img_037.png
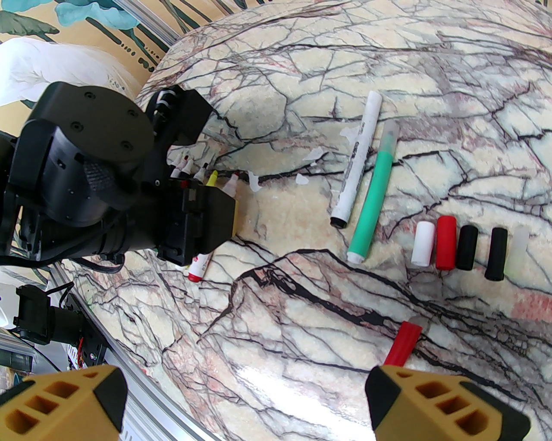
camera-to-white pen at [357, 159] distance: 234mm.
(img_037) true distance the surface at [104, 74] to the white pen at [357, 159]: 718mm.
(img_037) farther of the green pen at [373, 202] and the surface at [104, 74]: The surface at [104, 74].
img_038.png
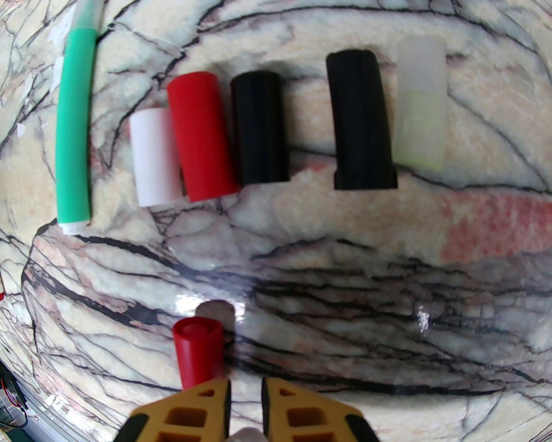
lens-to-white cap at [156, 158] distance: 85mm.
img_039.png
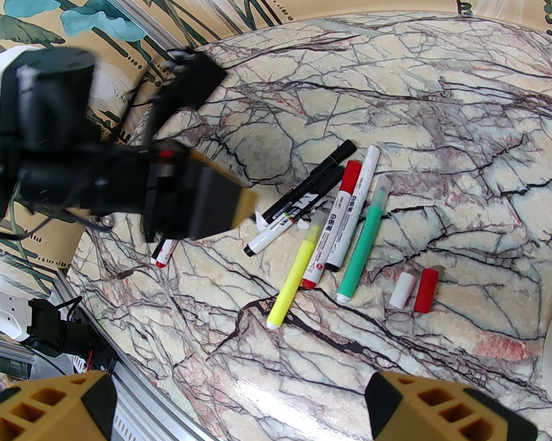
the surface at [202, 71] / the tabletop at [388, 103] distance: 246mm.
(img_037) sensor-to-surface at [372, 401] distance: 80mm.
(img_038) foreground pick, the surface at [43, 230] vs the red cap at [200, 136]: The red cap at [200, 136].
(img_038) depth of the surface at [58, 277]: 136mm.
